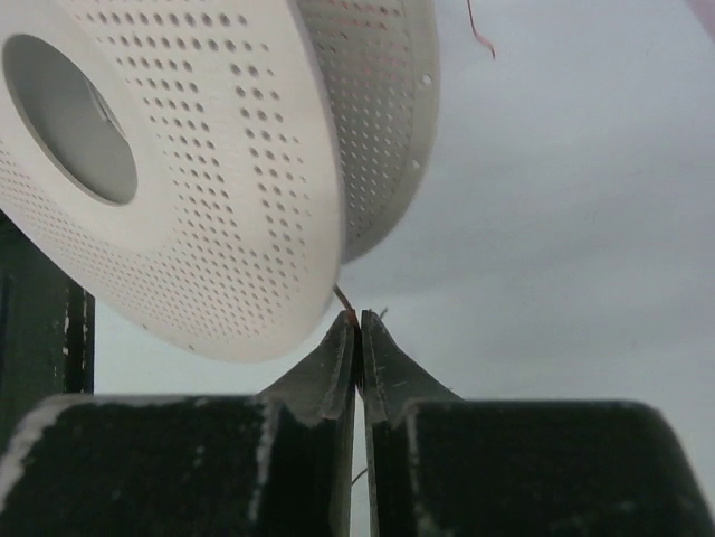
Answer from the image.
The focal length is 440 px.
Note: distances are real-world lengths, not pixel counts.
pixel (542, 59)–pixel (124, 302) distance: 514 mm
less depth (pixel (248, 37) vs pixel (21, 309)): pixel (248, 37)
depth at pixel (124, 302): 187 mm
